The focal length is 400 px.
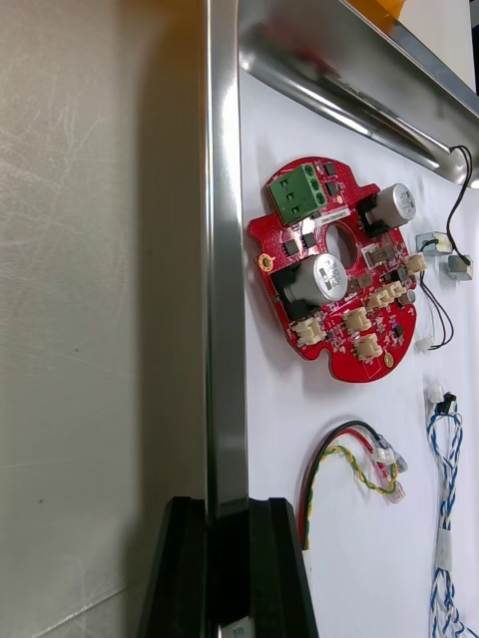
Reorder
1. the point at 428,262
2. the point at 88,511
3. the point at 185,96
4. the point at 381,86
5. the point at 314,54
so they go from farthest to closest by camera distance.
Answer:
the point at 428,262 > the point at 381,86 > the point at 314,54 > the point at 185,96 > the point at 88,511

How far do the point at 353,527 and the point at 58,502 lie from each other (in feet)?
0.415

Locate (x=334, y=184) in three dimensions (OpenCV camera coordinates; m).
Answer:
(0.042, -0.054, 0.159)

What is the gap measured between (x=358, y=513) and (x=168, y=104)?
0.175 m

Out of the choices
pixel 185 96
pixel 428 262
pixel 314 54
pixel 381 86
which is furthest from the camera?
pixel 428 262

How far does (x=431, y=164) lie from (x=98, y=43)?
0.195 metres

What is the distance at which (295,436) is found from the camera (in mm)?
147

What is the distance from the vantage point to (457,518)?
0.744 feet

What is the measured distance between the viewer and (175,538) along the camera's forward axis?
0.285 feet

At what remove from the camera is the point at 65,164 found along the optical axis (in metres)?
0.100

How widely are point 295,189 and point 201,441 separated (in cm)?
8.8

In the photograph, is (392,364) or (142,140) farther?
(392,364)

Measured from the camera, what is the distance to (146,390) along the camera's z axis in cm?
11.1

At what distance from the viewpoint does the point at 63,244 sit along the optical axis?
9.9 cm

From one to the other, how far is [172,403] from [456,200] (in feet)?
0.770

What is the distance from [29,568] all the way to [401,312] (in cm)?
16.0

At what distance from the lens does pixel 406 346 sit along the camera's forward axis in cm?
17.5

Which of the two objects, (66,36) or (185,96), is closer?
(66,36)

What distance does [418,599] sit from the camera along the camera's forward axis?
0.647ft

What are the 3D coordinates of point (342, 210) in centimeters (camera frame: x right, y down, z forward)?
(4.6, -4.5, 16.2)

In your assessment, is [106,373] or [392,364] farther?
[392,364]

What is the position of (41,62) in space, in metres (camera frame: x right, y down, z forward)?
(-0.047, -0.064, 0.097)

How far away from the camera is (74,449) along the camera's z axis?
3.86 inches
